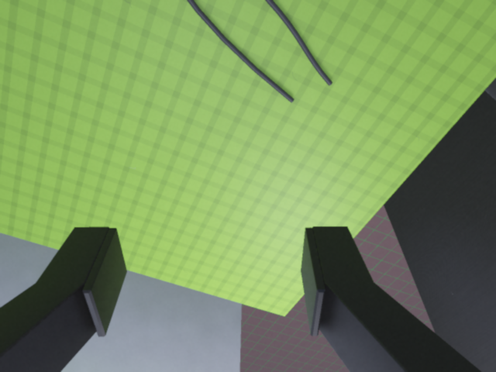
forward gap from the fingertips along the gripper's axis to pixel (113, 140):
25.7 cm.
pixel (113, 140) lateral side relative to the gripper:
Left.
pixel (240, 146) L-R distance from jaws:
0.4 cm to the right.
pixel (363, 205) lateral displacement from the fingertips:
13.5 cm to the right.
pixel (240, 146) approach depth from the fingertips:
25.5 cm.
